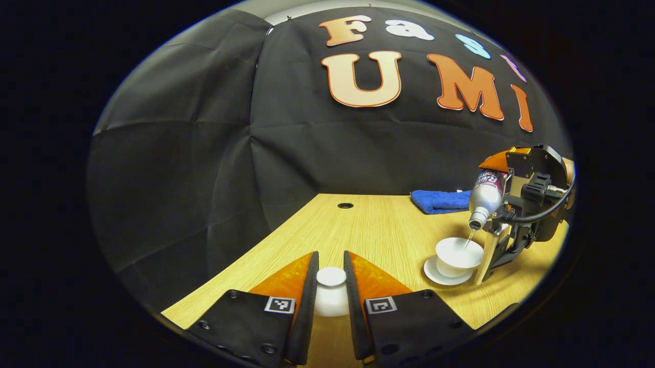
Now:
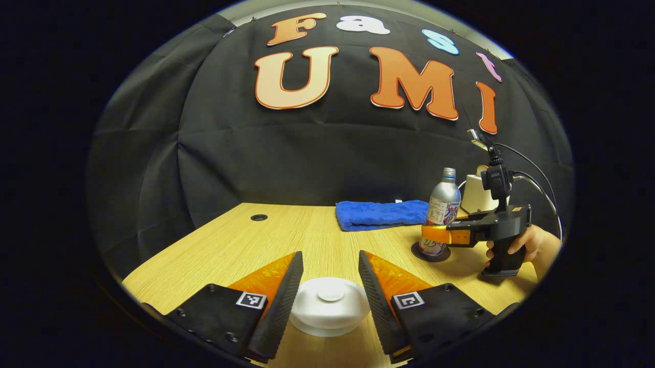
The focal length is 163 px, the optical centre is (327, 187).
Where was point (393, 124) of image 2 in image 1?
[456, 123]
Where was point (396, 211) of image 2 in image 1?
[462, 198]
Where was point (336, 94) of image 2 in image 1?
[406, 96]
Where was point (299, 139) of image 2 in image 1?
[379, 135]
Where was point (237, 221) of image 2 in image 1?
[326, 209]
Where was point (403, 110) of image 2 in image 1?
[463, 111]
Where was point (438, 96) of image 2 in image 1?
[487, 99]
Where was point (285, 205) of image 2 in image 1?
[364, 194]
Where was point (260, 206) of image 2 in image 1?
[339, 196]
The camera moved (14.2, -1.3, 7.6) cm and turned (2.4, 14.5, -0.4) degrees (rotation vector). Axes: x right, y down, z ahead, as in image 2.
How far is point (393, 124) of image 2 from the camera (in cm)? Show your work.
Match in image 1: (456, 123)
Lens distortion: too large to triangulate
Depth ≈ 48.1 cm
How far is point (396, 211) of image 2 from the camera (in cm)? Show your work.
Match in image 1: (462, 198)
Lens distortion: too large to triangulate
Depth ≈ 44.1 cm
